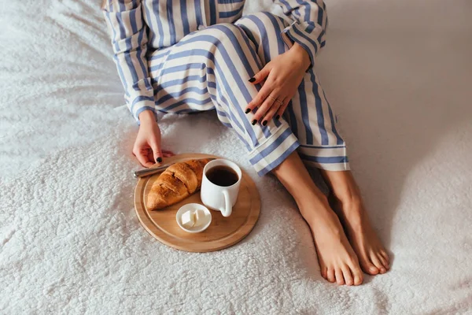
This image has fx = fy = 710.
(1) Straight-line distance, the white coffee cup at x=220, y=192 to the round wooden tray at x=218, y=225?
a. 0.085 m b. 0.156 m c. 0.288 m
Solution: a
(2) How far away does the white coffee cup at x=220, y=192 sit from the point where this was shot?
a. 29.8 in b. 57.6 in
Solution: b
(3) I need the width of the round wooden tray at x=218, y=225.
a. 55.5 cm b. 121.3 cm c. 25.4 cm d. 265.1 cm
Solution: c
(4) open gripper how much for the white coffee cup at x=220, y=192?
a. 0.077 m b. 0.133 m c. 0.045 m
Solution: a
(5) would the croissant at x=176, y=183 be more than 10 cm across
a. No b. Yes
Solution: a
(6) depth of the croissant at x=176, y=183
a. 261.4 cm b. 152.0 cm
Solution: b
